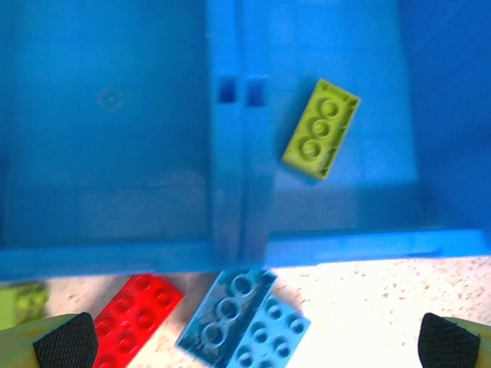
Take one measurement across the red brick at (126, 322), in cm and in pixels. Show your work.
True span ≈ 3.1 cm
Opposite edges: (106, 305), (147, 340)
Apparent span = √((147 - 106)² + (340 - 305)²) = 54 px
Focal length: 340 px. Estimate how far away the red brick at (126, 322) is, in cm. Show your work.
Distance from the camera = focal length · true span / apparent span = 340 · 3.1 / 54 = 19.5 cm
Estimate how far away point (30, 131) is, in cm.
21.7
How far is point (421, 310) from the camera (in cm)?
23.7
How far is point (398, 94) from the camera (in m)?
0.255
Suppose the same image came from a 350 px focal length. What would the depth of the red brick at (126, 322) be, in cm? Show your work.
Distance from the camera = focal length · true span / apparent span = 350 · 3.1 / 54 = 20.1 cm
